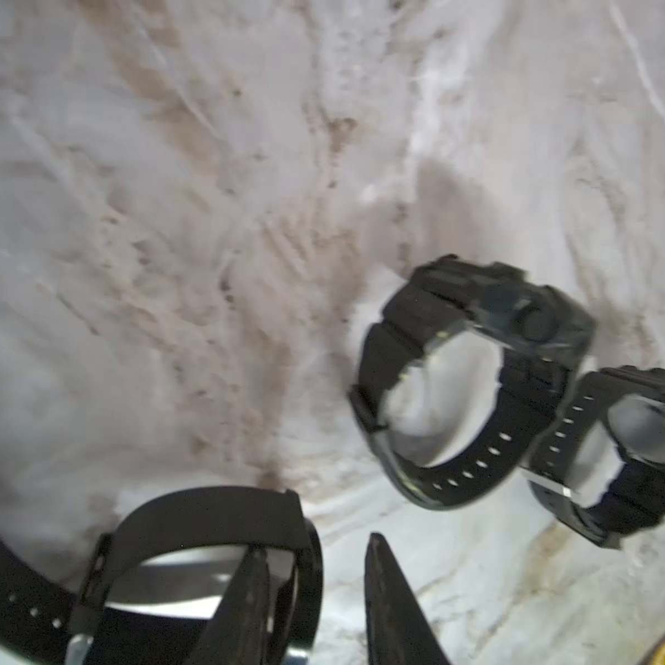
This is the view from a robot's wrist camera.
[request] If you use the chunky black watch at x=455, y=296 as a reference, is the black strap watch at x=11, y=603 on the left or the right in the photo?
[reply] Left
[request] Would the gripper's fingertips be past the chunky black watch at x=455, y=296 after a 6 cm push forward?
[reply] Yes
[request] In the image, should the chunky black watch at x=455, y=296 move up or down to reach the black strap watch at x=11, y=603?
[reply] Down
